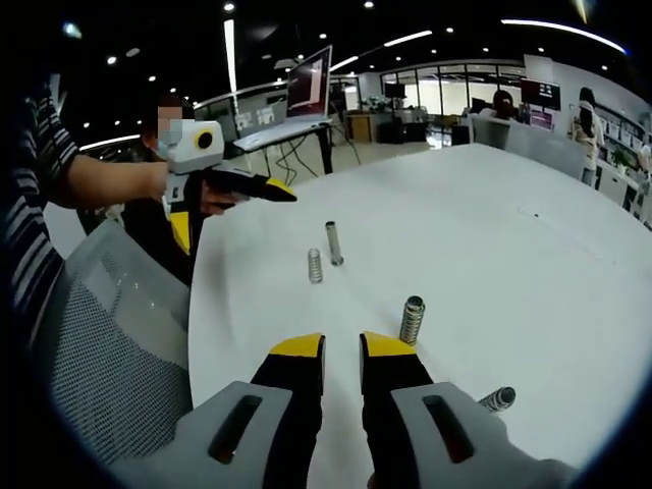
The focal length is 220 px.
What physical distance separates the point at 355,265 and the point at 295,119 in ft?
2.169

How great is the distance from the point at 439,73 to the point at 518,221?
19.234 ft

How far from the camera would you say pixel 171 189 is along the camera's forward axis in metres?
0.176

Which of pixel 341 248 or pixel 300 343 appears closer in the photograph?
pixel 300 343

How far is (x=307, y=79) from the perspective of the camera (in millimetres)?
577

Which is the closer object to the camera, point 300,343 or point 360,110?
point 300,343

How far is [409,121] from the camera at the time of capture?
4.326 metres

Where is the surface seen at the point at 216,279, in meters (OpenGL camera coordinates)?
(-0.177, -0.056, -0.286)

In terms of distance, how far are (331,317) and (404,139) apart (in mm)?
5166

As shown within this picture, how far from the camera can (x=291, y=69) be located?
2.173 feet

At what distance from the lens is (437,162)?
23.64 inches

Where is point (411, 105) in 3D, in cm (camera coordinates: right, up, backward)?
(197.8, 353.9, -452.3)

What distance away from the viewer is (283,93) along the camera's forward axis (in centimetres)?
442.1

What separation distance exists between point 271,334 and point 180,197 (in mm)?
170

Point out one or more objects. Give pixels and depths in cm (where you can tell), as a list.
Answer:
- laptop [308, 83]: 57.8 cm
- mesh chair [113, 337]

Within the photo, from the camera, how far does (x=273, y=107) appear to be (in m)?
4.512

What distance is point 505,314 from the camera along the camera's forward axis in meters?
0.162

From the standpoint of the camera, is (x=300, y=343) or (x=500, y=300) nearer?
(x=300, y=343)
